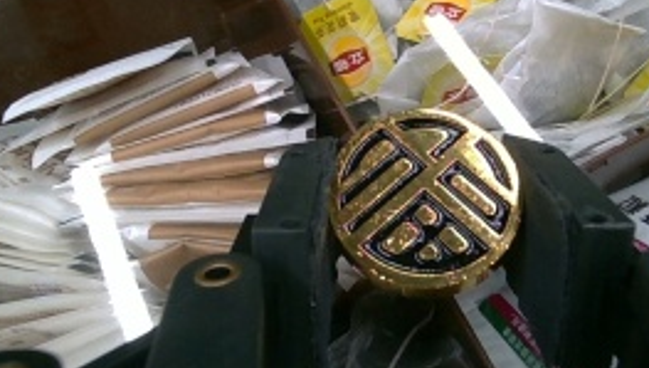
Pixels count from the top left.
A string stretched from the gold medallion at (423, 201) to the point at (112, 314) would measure 7 centimetres.
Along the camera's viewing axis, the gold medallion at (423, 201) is 8 centimetres out.
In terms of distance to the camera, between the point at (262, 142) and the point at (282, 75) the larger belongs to the point at (282, 75).
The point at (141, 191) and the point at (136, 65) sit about 4 centimetres from each other.
